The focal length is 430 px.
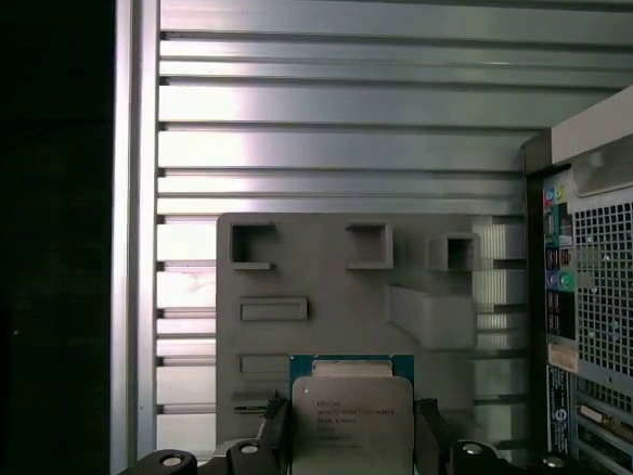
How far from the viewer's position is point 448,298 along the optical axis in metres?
0.226

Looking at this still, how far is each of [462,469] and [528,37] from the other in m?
0.402

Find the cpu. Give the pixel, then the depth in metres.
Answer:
[353, 437], 0.147 metres

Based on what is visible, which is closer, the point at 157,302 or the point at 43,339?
the point at 157,302

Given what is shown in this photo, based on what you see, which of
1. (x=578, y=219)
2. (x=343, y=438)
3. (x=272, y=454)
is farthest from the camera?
(x=578, y=219)

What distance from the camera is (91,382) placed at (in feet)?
3.759

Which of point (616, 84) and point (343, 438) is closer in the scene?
point (343, 438)

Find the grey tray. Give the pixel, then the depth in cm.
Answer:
[327, 274], 36.1 cm

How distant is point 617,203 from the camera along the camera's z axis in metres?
0.275

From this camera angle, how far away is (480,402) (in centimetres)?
36.6

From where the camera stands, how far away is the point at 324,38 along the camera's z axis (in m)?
0.379

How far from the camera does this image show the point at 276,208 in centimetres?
36.9

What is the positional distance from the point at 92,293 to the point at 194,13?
987mm

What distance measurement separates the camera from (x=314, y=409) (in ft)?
0.487

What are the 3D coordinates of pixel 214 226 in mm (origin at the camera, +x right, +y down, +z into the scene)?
(-86, -10, 365)

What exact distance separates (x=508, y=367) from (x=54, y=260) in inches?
46.50

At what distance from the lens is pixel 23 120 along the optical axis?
1179 mm

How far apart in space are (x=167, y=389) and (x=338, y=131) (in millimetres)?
262

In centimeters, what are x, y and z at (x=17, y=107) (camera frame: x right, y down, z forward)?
(-81.1, -35.2, 118.1)
